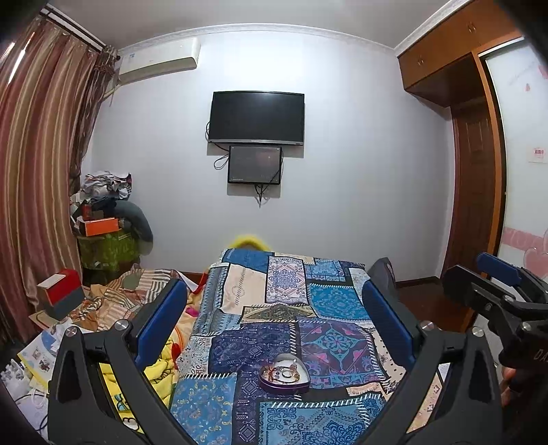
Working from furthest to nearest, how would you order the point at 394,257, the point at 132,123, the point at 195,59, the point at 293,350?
1. the point at 394,257
2. the point at 132,123
3. the point at 195,59
4. the point at 293,350

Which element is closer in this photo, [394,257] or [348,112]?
[348,112]

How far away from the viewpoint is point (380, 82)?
151.4 centimetres

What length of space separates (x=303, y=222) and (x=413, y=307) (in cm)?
131.8

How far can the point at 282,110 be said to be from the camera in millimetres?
1474

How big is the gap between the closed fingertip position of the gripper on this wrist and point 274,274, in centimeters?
81.9

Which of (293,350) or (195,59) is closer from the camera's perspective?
(293,350)

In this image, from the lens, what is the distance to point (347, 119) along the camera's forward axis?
5.161 ft

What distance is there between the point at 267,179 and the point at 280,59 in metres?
1.12

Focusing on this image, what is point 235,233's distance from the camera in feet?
5.55

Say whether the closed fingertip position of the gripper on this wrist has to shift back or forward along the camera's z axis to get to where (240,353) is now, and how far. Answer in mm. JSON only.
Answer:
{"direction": "forward", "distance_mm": 280}

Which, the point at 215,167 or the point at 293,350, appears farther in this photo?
the point at 215,167

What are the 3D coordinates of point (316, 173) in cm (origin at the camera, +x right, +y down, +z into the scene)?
(33.8, -37.8, 164.0)

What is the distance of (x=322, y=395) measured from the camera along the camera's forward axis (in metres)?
0.30

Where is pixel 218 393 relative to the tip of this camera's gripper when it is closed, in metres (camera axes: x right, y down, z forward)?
(-0.112, 0.309, 0.171)

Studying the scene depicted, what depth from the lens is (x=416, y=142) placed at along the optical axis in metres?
1.63

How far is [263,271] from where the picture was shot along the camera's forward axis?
3.017ft

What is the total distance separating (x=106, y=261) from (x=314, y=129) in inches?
76.52

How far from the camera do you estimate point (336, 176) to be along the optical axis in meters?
1.65

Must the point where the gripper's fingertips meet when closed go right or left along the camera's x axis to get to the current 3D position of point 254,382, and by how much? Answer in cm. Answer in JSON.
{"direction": "left", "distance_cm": 4.0}

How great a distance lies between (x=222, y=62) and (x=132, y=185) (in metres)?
1.36

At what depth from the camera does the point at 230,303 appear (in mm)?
689

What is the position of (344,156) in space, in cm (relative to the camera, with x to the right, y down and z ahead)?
(57.9, -53.6, 162.5)

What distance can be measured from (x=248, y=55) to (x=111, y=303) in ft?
6.72

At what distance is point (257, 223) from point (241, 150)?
0.59 m

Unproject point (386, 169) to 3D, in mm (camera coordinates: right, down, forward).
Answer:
(1003, -459, 1660)

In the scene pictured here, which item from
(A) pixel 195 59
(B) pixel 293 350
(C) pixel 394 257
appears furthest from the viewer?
(C) pixel 394 257
